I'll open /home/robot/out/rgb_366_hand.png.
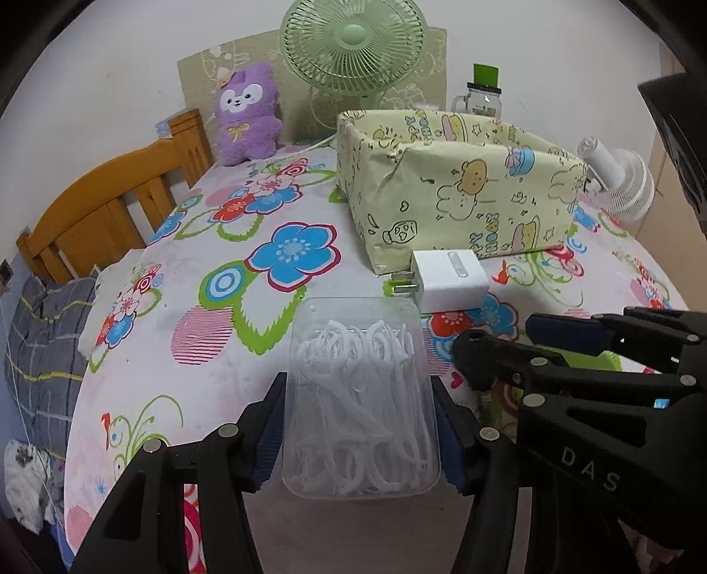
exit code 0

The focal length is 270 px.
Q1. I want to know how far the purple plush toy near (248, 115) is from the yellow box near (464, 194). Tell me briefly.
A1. Around 45.3 centimetres.

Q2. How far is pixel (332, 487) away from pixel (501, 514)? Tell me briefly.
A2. Straight line: 6.2 centimetres.

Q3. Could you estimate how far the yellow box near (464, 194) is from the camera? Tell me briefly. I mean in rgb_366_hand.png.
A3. Roughly 15.0 centimetres.

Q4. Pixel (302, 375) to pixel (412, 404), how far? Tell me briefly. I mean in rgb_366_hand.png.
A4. Just about 4.6 centimetres.

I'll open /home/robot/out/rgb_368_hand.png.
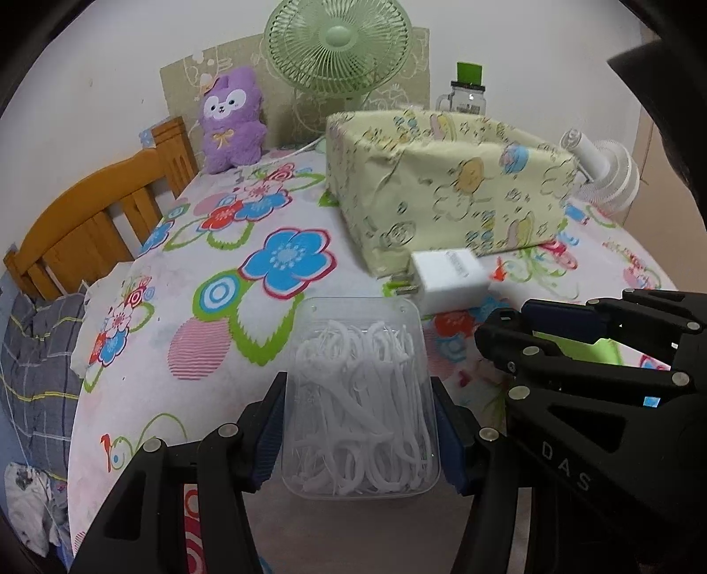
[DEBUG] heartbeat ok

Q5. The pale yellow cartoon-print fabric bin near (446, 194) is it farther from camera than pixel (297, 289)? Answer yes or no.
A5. no

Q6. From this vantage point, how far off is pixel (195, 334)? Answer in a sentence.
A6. The camera is 17.7 centimetres from pixel (195, 334).

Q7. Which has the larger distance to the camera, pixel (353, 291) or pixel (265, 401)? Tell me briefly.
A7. Pixel (353, 291), I'd say.

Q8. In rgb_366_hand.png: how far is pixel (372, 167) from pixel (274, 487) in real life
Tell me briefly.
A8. Roughly 17.6 centimetres in a straight line.

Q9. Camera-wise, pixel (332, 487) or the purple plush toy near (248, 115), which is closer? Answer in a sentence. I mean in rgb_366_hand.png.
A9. I'd say pixel (332, 487).

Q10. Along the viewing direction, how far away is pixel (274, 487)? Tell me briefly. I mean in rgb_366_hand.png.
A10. Maybe 11.0 centimetres.

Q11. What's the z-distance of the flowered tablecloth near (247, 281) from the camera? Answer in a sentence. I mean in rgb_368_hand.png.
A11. The flowered tablecloth near (247, 281) sits about 20.9 centimetres away.

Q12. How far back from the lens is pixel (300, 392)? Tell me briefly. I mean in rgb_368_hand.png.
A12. Close to 10.6 centimetres.

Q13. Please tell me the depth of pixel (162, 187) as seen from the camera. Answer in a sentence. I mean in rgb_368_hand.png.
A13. That's 48.2 centimetres.

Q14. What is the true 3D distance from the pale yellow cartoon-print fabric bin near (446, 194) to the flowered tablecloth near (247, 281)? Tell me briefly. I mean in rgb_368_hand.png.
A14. Somewhere around 16.2 centimetres.

